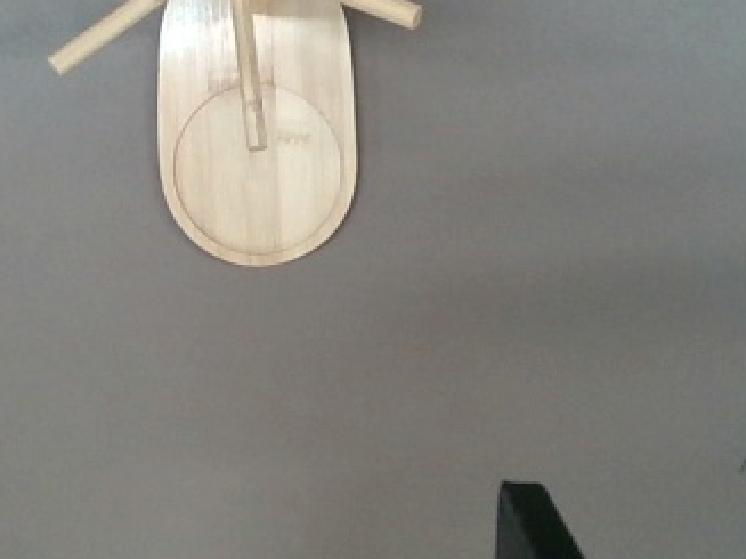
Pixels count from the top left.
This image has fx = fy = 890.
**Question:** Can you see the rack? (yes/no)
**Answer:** Yes

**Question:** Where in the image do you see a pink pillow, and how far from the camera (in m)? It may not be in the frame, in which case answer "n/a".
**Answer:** n/a

